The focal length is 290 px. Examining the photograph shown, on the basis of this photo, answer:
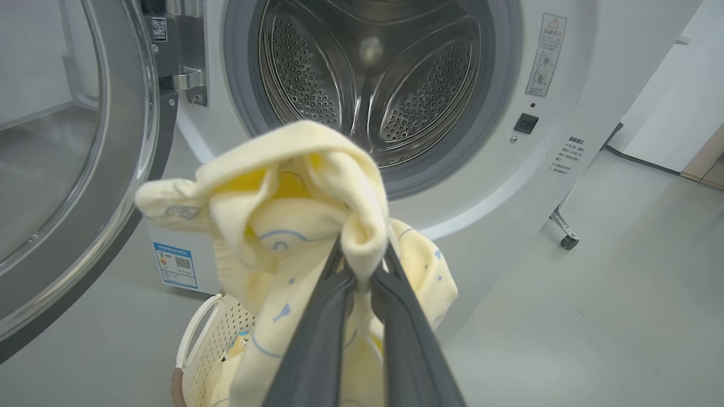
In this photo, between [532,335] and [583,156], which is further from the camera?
[532,335]

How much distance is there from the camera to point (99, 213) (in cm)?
21.2

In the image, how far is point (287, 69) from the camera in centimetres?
35.8

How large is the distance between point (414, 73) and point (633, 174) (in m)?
2.969

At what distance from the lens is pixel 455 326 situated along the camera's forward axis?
568 millimetres

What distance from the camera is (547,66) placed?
12.33 inches

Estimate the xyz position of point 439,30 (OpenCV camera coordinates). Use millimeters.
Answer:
(90, -202, 326)

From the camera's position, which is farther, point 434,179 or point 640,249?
point 640,249

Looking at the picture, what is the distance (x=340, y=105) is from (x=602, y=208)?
1743mm

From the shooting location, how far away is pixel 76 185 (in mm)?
223

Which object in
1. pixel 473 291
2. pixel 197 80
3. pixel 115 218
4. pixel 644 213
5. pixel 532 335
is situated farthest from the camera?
pixel 644 213

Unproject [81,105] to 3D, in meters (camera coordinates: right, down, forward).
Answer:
(-0.225, -0.078, 0.217)

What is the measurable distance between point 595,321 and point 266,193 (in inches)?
40.64

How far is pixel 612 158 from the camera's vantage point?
8.880 feet

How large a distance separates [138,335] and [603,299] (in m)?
1.215

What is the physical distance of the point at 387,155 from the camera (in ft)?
1.380

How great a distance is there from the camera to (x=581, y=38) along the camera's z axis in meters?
0.289

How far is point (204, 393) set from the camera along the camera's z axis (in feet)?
1.235

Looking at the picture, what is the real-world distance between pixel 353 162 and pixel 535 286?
0.964 metres

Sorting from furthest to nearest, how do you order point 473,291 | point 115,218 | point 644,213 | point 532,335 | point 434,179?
point 644,213, point 532,335, point 473,291, point 434,179, point 115,218

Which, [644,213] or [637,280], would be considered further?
[644,213]

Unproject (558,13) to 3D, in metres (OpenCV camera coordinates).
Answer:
(0.204, -0.198, 0.284)

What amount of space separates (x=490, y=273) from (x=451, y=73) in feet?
1.067
